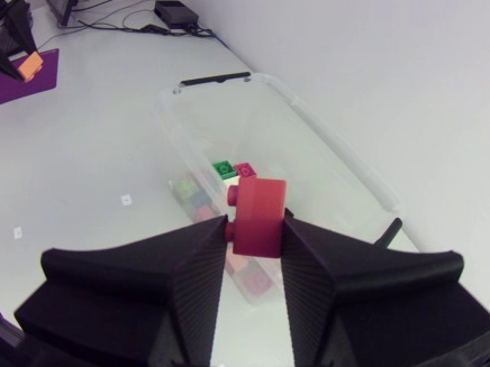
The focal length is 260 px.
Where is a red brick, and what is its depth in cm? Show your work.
Location: (257, 214)
Opposite edges: (252, 255), (257, 179)
Apparent size = √((257 − 252)² + (255 − 179)²) = 76 px
Actual size ≈ 3.1 cm
Distance from the camera = focal length × actual size / apparent size = 260 × 3.1 / 76 = 10.6 cm
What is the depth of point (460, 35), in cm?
30.7
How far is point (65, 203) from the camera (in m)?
0.311
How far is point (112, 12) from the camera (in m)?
0.855
